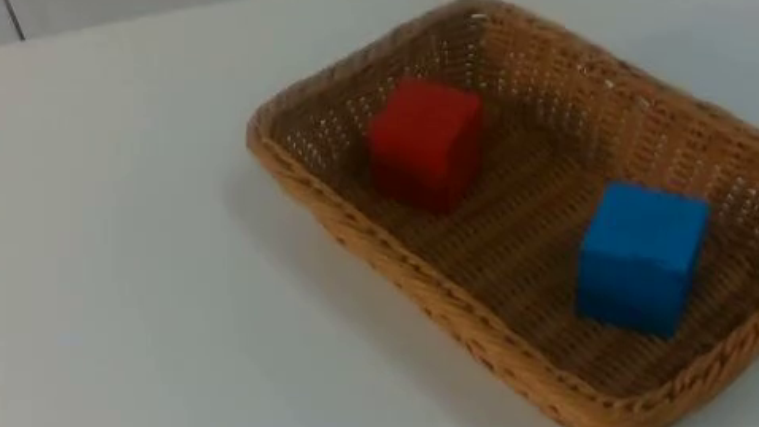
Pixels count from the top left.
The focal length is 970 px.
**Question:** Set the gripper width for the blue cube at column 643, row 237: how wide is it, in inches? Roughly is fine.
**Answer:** Close to 2 inches.

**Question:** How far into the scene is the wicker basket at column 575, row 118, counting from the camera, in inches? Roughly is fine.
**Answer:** 23 inches or so.

